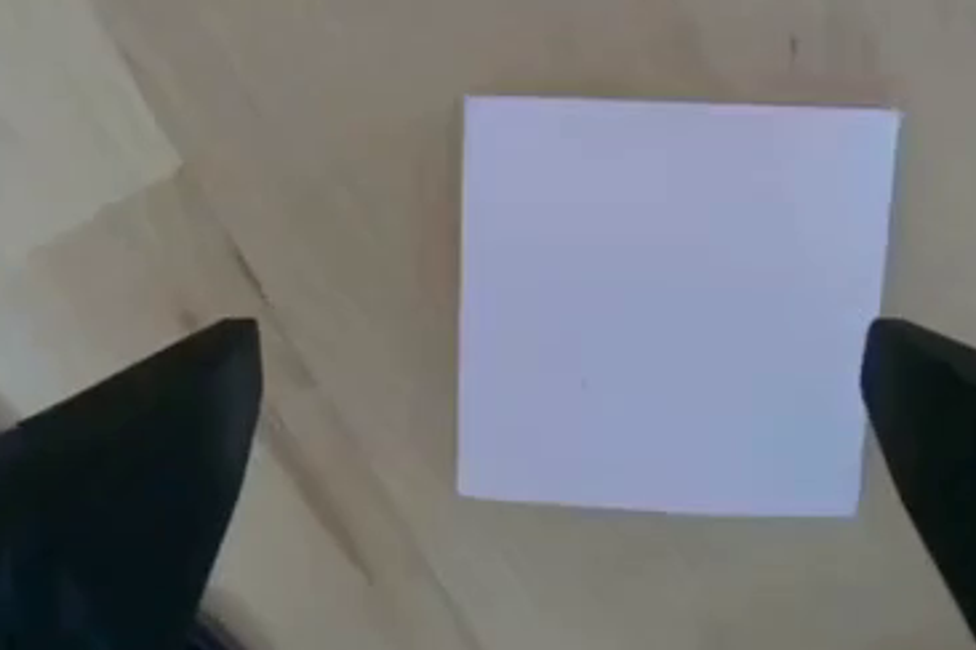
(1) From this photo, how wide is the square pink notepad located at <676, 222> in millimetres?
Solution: 77
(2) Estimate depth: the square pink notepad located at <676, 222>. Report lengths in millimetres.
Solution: 157
